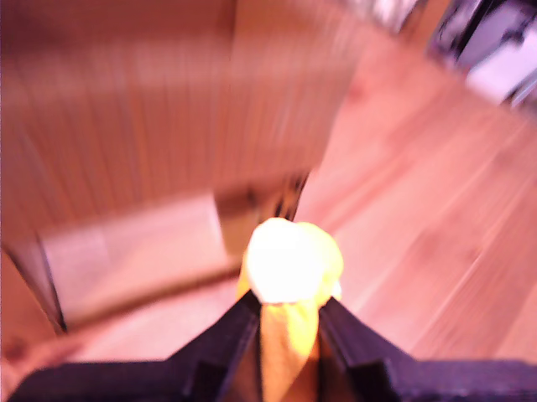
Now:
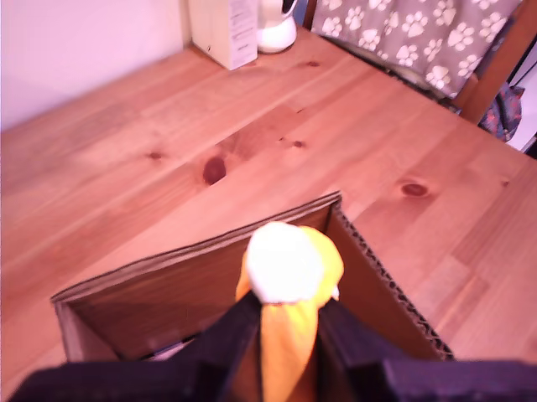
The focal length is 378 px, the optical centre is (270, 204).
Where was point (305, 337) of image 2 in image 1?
moved
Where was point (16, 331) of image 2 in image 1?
out of view
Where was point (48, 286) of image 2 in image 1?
out of view
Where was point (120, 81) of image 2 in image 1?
hidden
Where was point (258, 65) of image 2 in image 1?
hidden
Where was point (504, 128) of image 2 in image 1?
hidden
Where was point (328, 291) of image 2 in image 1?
on the gripper
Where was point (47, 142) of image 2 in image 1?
out of view
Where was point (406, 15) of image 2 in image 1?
out of view
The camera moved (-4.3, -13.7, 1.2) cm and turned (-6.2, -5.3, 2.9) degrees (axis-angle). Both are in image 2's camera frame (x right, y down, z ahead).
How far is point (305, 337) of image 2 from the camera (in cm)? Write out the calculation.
Same point in image 1: it moved, so can't triangulate
Estimated depth: about 9.9 cm
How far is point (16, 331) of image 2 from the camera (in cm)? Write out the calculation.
Same point in image 1: out of view, so can't triangulate
Estimated depth: about 32.2 cm
